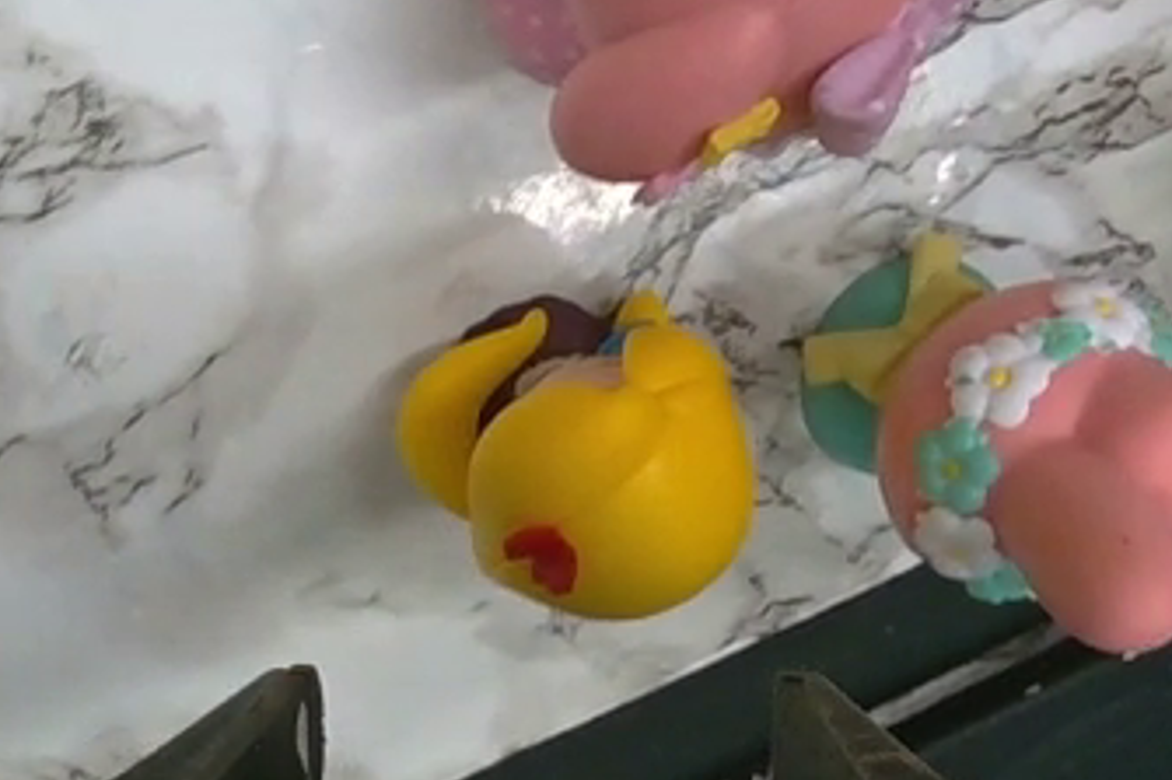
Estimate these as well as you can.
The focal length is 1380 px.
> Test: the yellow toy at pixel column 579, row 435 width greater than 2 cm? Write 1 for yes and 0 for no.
1
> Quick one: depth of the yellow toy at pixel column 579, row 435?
15.0 cm
